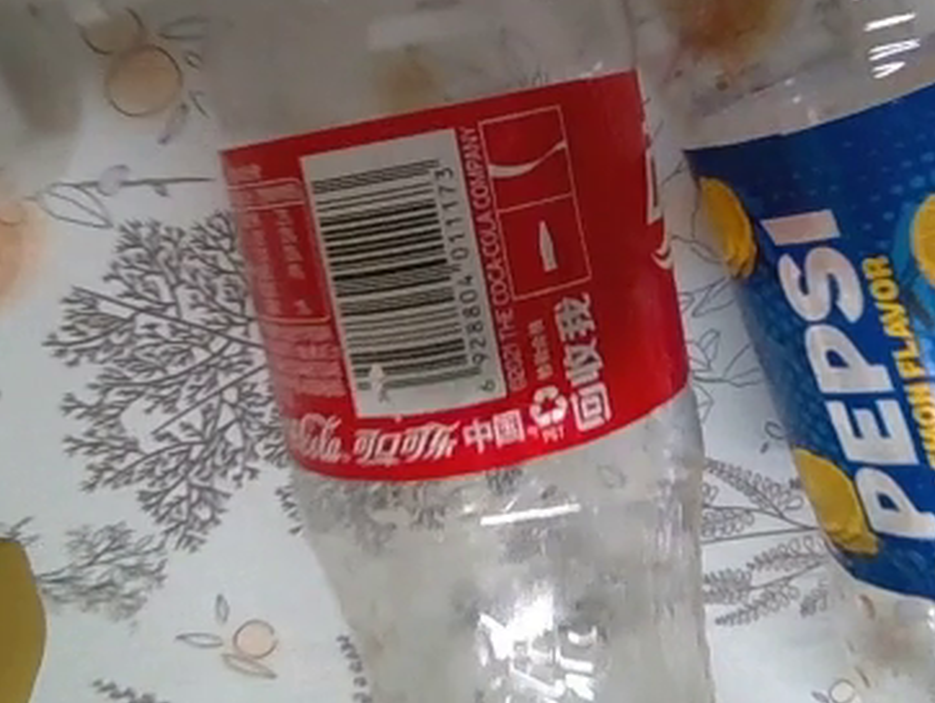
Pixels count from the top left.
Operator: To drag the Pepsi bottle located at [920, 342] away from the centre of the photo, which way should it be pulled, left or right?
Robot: right
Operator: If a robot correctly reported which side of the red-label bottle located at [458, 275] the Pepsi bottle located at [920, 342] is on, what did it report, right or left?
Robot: right
